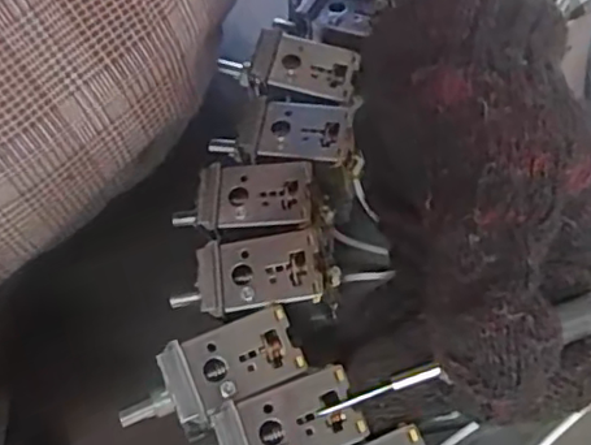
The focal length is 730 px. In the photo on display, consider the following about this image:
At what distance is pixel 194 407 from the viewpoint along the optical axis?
7.90 inches

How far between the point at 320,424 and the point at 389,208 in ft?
0.249

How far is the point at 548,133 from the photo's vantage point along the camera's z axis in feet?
0.617

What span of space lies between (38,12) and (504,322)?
14.1cm

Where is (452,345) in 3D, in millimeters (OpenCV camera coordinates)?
(39, 30, 178)

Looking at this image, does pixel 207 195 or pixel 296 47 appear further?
pixel 296 47

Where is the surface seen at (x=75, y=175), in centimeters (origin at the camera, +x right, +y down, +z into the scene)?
(-6.4, -1.4, 21.4)

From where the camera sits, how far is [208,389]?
0.668 ft

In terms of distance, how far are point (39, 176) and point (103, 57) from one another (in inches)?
1.49

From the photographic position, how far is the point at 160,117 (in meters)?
0.226

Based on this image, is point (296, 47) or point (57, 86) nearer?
point (57, 86)

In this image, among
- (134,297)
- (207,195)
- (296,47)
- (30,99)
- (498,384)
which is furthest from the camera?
(134,297)

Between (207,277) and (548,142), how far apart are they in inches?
4.23

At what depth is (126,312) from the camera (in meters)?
0.330

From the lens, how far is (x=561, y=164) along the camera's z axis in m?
0.185

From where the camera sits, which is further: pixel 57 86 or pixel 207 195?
pixel 207 195

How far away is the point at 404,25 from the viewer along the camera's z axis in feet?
0.722

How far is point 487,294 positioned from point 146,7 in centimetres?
12.2

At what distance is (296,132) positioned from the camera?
251mm

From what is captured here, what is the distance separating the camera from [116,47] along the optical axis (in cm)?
20.5

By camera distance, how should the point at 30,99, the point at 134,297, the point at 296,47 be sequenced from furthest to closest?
the point at 134,297 > the point at 296,47 > the point at 30,99

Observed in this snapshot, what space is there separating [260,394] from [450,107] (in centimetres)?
9.3

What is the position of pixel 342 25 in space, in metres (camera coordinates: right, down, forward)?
(0.018, -0.076, 0.277)
